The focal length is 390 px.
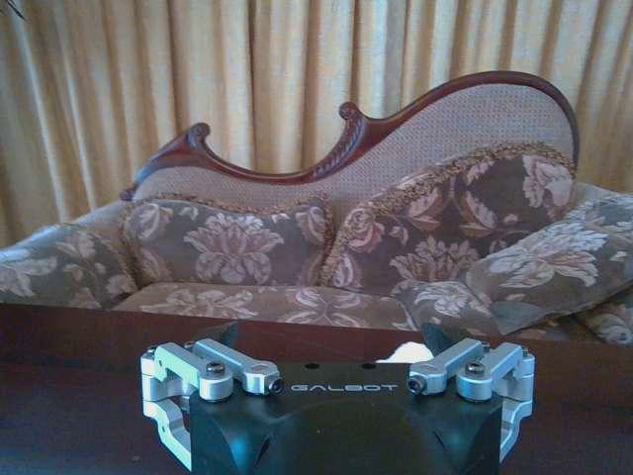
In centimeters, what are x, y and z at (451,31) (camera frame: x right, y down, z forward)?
(63.3, -94.9, 174.5)

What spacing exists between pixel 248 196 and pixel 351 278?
500mm

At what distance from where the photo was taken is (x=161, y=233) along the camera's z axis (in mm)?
1261

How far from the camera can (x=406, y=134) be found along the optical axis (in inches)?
54.25

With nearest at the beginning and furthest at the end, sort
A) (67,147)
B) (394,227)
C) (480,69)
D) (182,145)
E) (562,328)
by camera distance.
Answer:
(562,328)
(394,227)
(182,145)
(480,69)
(67,147)

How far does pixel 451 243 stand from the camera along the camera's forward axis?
1.172 m

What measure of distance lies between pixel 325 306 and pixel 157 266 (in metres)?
0.585

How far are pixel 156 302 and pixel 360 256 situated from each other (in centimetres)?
63.0

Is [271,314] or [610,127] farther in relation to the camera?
[610,127]

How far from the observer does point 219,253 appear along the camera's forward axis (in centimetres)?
126.8

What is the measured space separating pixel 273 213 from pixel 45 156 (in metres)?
1.561

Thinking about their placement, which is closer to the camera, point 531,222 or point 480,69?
point 531,222

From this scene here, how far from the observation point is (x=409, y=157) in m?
1.355

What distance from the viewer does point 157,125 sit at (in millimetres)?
2007

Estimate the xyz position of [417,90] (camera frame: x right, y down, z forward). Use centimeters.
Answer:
(50.7, -71.6, 184.8)

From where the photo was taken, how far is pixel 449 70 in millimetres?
1803

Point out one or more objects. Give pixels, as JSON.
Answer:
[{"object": "white scrap", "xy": [405, 348]}]

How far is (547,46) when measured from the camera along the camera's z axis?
1740mm
